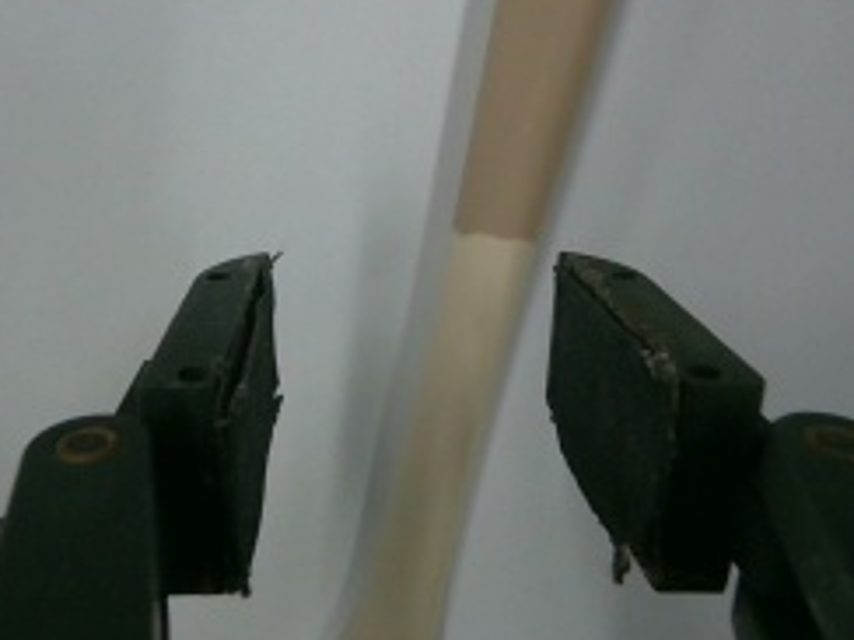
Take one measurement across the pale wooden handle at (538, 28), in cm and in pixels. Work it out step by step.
Real size ≈ 2.0 cm
Opposite edges: (496, 15), (593, 45)
Size in pixels = sqrt((593 - 496)^2 + (45 - 15)^2) = 102 px
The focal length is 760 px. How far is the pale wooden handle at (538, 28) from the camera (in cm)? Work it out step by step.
Depth = focal length * real size / size in pixels = 760 * 2.0 / 102 = 14.9 cm
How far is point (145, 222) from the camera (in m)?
0.152
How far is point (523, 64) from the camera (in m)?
0.151
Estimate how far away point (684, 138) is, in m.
0.147
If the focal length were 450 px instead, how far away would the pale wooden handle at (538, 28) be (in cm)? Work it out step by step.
Depth = focal length * real size / size in pixels = 450 * 2.0 / 102 = 8.8 cm
